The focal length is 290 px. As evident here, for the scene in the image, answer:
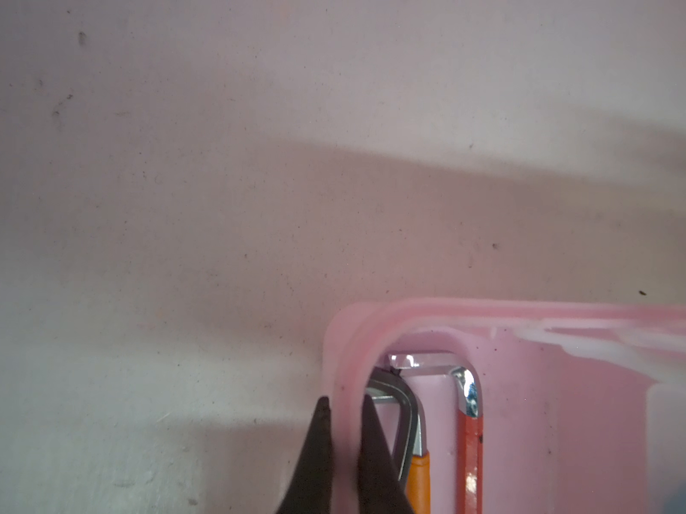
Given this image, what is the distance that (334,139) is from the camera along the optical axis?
14.6 cm

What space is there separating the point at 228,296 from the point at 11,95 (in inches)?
4.60

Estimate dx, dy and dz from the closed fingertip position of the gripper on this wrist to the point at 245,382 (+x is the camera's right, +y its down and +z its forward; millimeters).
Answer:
(-43, 5, 40)

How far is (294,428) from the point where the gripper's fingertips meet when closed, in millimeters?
57

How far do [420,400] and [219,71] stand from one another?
0.594 ft

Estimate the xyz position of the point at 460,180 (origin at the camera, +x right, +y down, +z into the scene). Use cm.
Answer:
(6.6, -4.0, 16.3)

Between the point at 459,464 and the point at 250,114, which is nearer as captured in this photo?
the point at 250,114

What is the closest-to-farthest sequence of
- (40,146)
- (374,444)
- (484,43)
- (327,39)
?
(374,444) → (40,146) → (327,39) → (484,43)

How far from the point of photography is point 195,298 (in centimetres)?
13.0

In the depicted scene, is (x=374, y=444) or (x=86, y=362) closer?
(x=374, y=444)

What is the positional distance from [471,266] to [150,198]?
0.541ft

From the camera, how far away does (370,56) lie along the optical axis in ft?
0.500

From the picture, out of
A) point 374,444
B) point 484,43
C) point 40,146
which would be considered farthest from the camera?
point 484,43

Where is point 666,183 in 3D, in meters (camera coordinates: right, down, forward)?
(0.223, -0.047, 0.201)

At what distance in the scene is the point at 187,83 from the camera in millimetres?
131

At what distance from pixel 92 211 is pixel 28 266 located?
31mm

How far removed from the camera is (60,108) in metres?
0.119

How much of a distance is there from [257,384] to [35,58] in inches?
6.40

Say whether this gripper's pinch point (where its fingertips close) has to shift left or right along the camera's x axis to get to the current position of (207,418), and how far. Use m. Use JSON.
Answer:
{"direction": "left", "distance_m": 0.059}

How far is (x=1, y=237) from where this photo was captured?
0.371ft

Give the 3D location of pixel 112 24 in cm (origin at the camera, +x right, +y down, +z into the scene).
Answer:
(-10.3, -9.7, 12.4)

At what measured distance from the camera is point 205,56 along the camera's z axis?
0.133 meters

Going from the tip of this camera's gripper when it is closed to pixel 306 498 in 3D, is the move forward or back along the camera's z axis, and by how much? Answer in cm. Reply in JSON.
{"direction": "back", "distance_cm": 3.7}

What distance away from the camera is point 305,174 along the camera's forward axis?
0.467 ft

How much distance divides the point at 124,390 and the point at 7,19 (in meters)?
0.153

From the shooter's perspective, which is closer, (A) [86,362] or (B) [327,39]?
(A) [86,362]

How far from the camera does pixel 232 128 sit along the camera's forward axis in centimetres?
13.5
